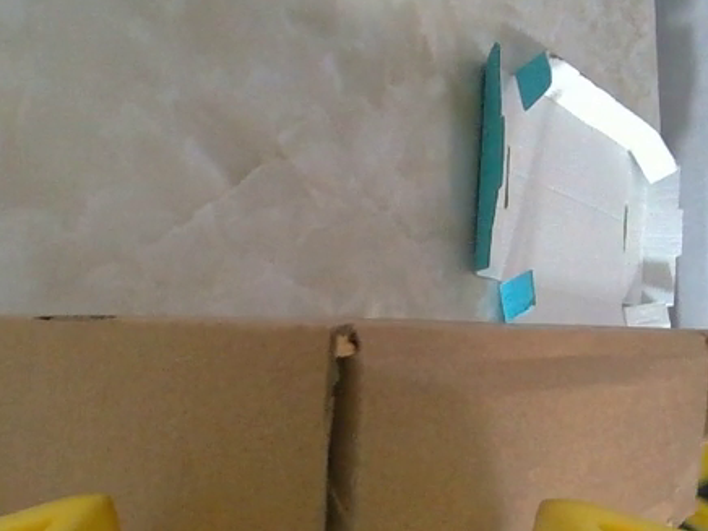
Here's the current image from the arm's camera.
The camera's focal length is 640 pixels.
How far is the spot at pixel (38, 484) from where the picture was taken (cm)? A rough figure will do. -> 13 cm.
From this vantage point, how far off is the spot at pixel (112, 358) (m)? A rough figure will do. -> 0.11 m.
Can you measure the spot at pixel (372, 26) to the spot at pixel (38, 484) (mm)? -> 257 mm.
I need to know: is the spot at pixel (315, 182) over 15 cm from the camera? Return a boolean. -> True
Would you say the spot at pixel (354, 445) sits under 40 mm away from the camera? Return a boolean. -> False
